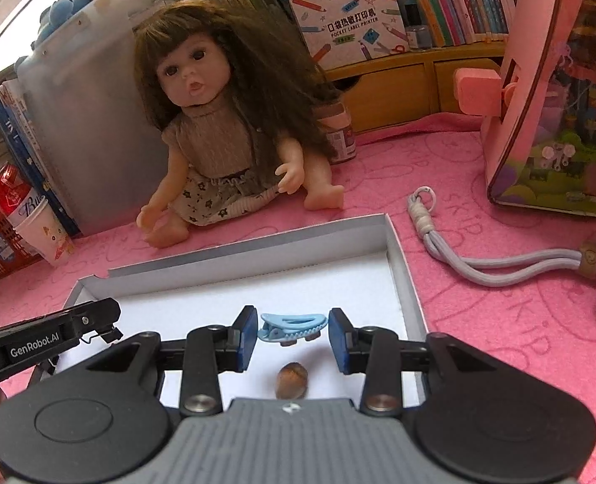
Looking at pixel (220, 224) and pixel (201, 35), what sits nearer the lens is pixel (201, 35).
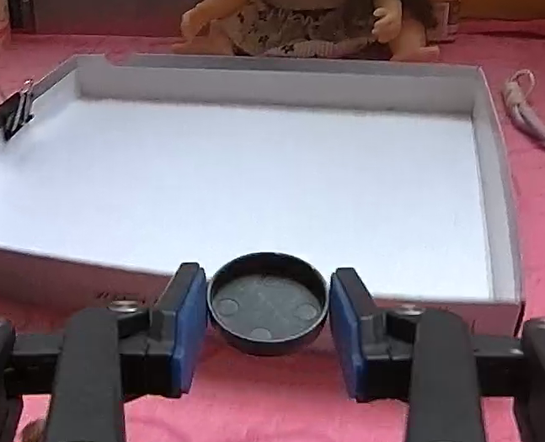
Looking at pixel (543, 339) and pixel (198, 229), what sits nearer the lens is pixel (543, 339).
